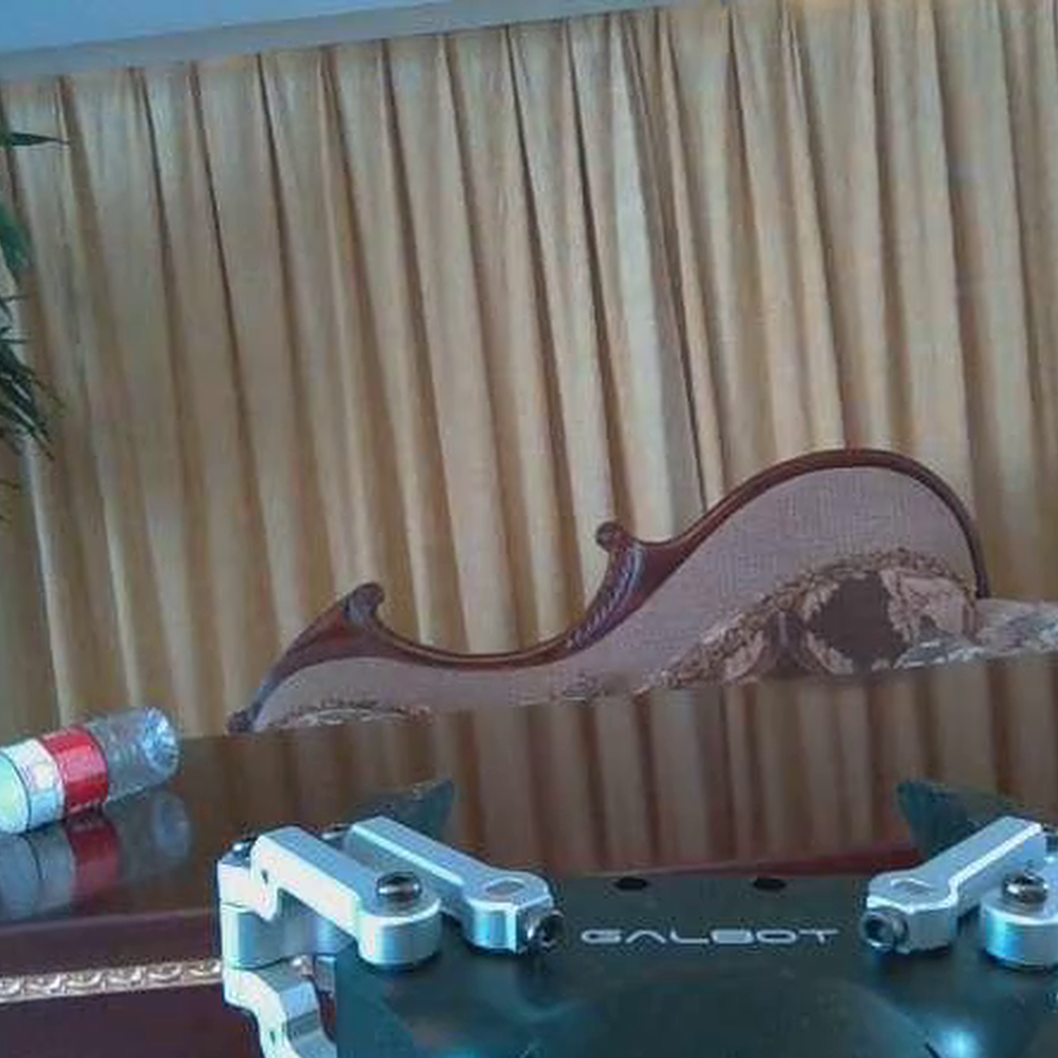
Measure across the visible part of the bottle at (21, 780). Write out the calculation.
Physical size ~ 5.5 cm
Edge pixels: (11, 746), (35, 824)
Apparent size = sqrt((35 - 11)**2 + (824 - 746)**2) = 82 px
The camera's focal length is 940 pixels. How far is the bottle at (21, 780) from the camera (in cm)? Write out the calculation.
Distance from the camera = focal length * physical size / apparent size = 940 * 5.5 / 82 = 63.0 cm
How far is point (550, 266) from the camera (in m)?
2.53
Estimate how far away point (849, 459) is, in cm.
206.0
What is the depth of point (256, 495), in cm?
261.2
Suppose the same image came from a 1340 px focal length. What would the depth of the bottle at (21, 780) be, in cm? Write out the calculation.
Distance from the camera = focal length * physical size / apparent size = 1340 * 5.5 / 82 = 89.9 cm
